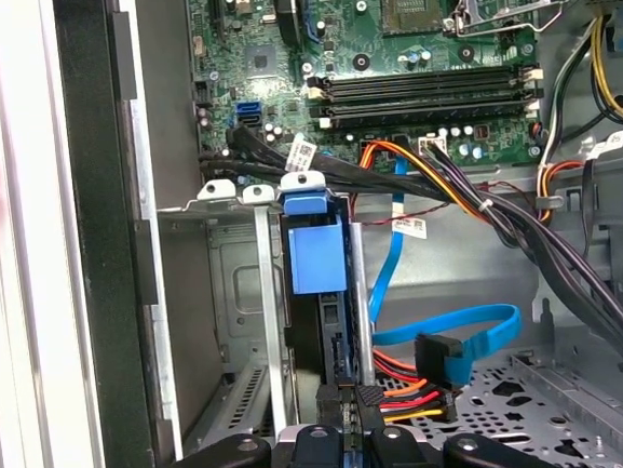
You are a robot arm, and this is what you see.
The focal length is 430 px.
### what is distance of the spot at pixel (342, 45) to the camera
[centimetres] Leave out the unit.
30.6

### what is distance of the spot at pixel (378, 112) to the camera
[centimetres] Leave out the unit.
28.8

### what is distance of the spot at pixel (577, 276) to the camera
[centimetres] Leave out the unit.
22.6

